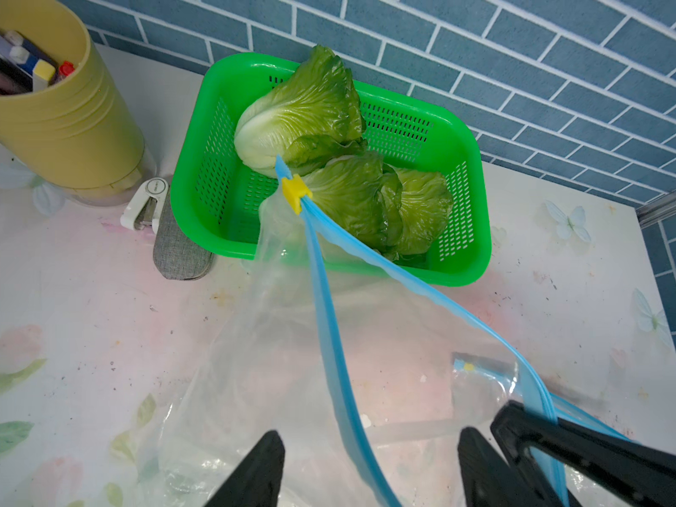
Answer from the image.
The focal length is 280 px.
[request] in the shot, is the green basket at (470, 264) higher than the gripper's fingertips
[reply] Yes.
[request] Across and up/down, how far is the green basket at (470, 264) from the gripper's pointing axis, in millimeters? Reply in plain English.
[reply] The gripper should go 129 mm right and 69 mm down.
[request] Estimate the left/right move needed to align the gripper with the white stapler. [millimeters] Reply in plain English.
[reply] It comes to 272 mm left.
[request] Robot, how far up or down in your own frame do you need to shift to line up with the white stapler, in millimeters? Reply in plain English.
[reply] A correction of 2 mm up.
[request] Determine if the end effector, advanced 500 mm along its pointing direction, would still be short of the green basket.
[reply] no
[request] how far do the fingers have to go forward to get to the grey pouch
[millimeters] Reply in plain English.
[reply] 241 mm in the pointing direction.
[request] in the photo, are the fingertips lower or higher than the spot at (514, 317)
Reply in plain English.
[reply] The fingertips are lower in the photo.
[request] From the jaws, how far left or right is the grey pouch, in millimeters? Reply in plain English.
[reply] Should be 220 mm left.
